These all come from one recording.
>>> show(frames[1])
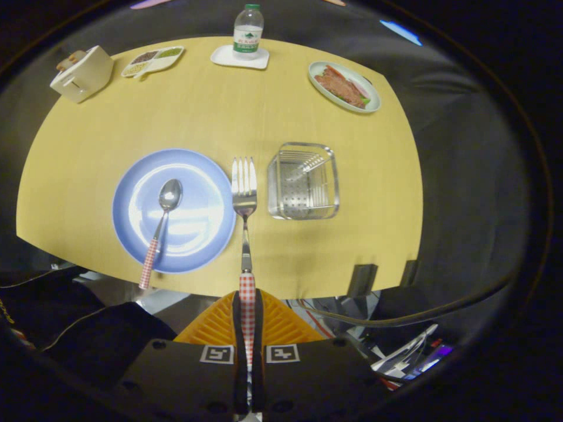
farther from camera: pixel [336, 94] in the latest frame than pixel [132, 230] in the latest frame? yes
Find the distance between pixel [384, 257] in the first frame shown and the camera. 14.0 inches
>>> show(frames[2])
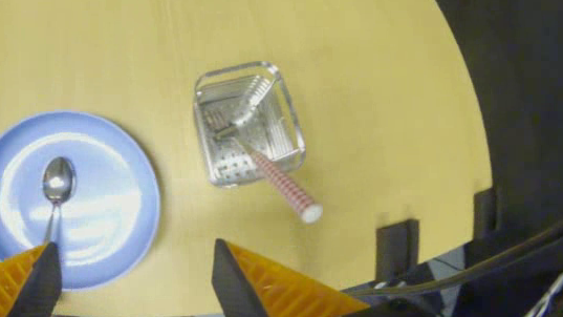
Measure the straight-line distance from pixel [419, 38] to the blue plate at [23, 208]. 22.2 inches
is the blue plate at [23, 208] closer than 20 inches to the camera yes
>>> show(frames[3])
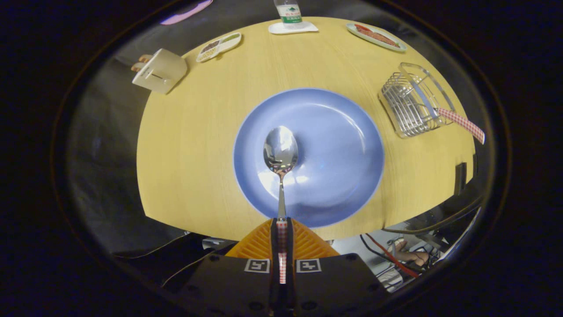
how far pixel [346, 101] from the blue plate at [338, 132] 2.1 inches
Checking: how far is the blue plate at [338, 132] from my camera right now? 7.3 inches
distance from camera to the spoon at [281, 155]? 6.0 inches
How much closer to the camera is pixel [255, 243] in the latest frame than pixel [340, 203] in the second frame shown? 10.9 inches
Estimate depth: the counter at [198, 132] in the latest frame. 9.3 inches
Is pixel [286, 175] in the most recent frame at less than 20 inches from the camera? yes
